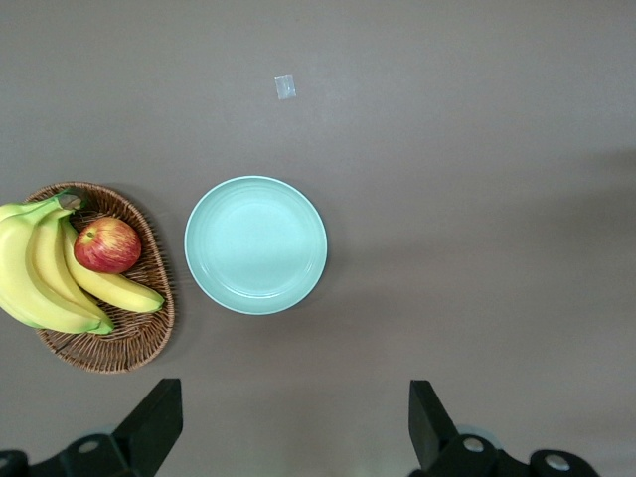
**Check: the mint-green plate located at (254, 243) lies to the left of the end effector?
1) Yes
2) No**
1

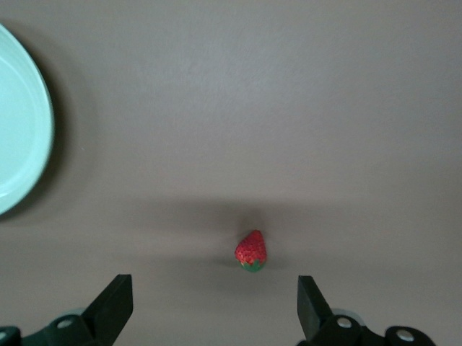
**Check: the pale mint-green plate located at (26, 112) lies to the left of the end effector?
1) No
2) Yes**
2

